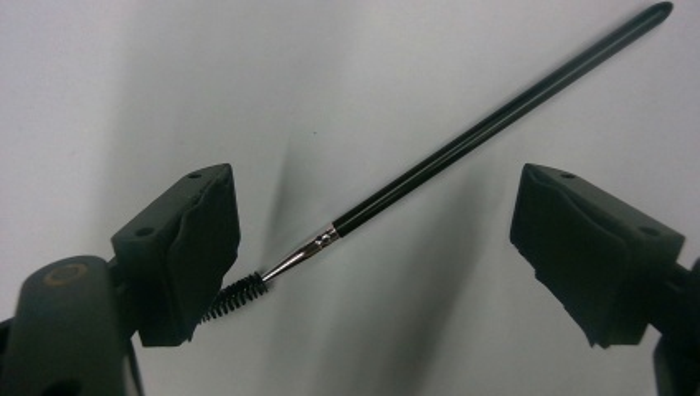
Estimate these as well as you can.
**Question:** How much distance separates the camera from point (585,63)?
**Answer:** 107 mm

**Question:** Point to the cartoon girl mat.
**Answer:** I don't see a cartoon girl mat.

**Question:** I'd like to know the distance between point (565,327) and the thin black-handled spiral-bristled brush at (430,165).
**Answer:** 73 mm

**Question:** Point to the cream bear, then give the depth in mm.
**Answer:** This image doesn't seem to have a cream bear in it.

**Question:** Find the distance between point (397,51) and the camera.
**Answer:** 110 mm

